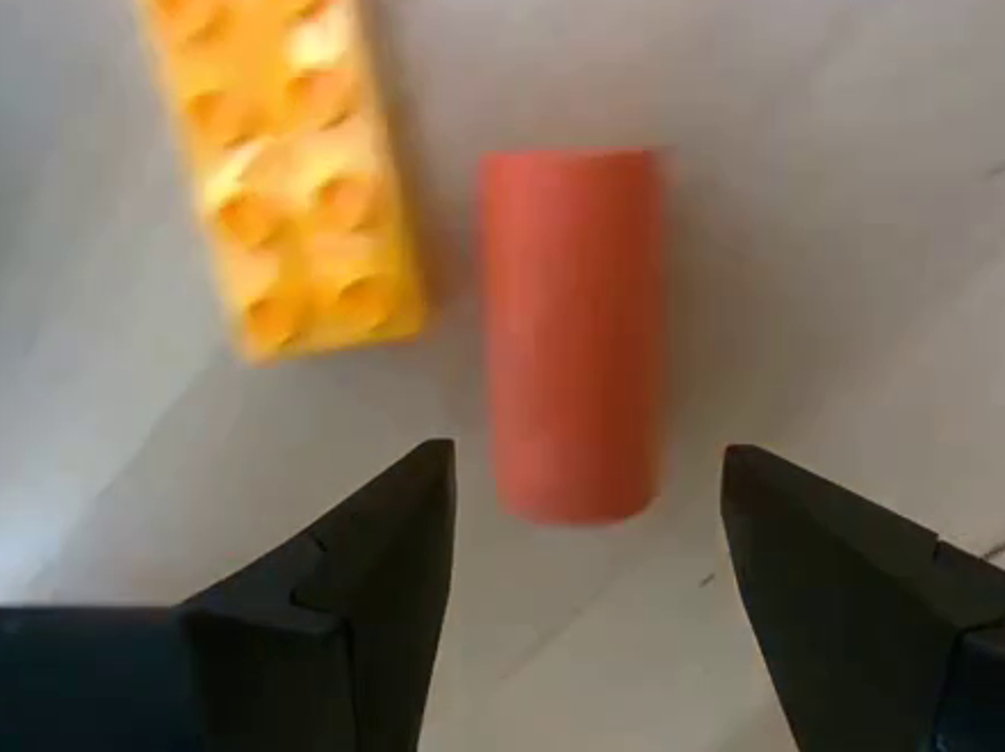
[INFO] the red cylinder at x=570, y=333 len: 6.0 cm
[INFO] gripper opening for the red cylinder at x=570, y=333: 3.1 cm
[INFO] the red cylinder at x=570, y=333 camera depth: 11.6 cm
